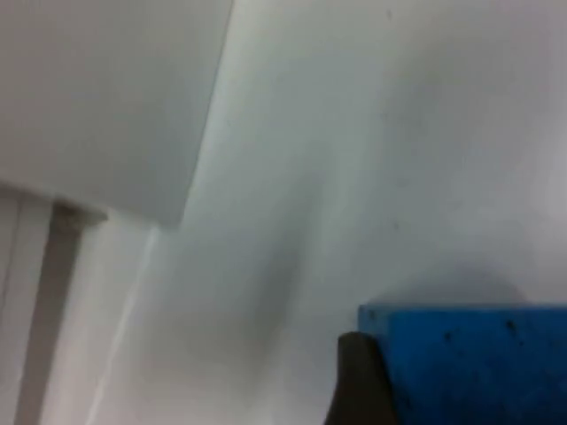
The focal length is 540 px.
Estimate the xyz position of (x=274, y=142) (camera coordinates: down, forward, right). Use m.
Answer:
(-0.025, 0.154, -0.002)

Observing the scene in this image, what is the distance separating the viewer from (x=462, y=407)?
9.6cm

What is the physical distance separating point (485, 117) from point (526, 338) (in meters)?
0.078

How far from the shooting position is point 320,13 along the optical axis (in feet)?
0.517

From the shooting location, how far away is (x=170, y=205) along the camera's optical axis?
140 mm

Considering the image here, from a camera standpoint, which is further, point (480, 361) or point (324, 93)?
point (324, 93)

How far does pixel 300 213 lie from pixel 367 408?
0.075 m

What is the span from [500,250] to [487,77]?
4.9cm

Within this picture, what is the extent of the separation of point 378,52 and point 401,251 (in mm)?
58

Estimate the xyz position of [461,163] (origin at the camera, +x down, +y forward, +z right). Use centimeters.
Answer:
(-1.8, 15.3, 5.0)

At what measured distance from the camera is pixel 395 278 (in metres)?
0.150

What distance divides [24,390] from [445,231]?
123 mm

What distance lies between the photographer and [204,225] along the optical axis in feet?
0.498

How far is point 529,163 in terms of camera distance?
0.153m

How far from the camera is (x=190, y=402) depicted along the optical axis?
0.147m

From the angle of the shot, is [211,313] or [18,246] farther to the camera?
[211,313]

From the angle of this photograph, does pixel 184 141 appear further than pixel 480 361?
Yes

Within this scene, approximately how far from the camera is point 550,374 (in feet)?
0.312

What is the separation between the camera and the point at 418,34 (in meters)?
0.157

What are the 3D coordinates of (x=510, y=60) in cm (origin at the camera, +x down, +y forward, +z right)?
(-4.8, 15.6, 6.5)

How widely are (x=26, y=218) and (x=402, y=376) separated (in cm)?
8.2
